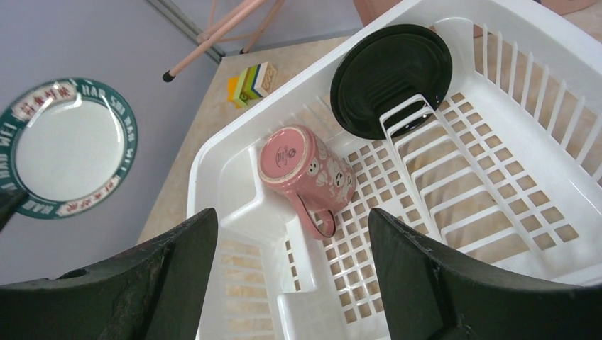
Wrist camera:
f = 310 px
<question>If this image were displayed normally, would the part of the dish rack @ 488,178 show up on the left or right half?</question>
<answer>Right</answer>
<question>If a pan meant to centre the dish rack @ 488,178 went the wrong way, which edge of the view would the dish rack @ 488,178 drift toward, left or right?</question>
<answer>Right</answer>
